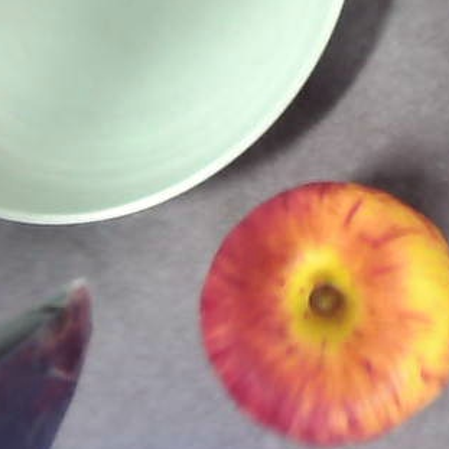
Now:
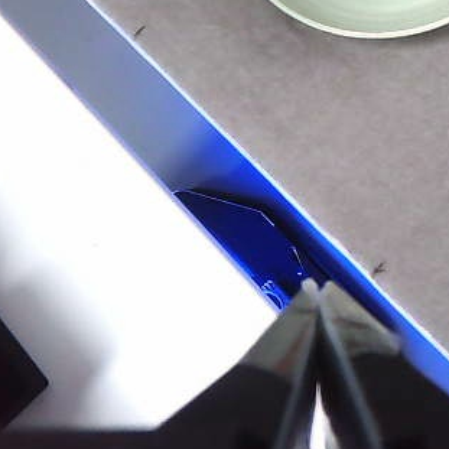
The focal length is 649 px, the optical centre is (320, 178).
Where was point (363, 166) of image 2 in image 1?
[132, 427]
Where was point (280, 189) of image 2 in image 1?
out of view
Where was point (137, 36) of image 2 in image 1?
out of view
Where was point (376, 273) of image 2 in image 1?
out of view
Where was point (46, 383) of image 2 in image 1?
out of view
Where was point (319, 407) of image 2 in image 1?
moved
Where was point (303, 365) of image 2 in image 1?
on the gripper
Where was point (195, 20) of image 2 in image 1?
out of view
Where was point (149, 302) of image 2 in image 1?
out of view
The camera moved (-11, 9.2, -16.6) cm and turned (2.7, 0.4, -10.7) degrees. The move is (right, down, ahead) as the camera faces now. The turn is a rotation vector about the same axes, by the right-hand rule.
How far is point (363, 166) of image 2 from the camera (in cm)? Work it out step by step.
In image 1: (132, 427)
Lens distortion: small
Corrected for the turn = (132, 427) rotated by (-2.7, -0.4, 10.7) degrees = (77, 422)
Shift in x = 77 - 363 = -286 px
Pixels from centre = 77 - 320 = -243 px
Depth = (focal length · move right - pixels from centre · move ahead) / shift = (649 · (-11) - (-243) · (-16.6)) / (-286) = (-7139 - 4033.8) / (-286) = -11172.8 / (-286) = 39.1 cm
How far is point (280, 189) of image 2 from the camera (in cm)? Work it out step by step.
In image 1: out of view, so can't triangulate
Estimated depth ≈ 39.5 cm
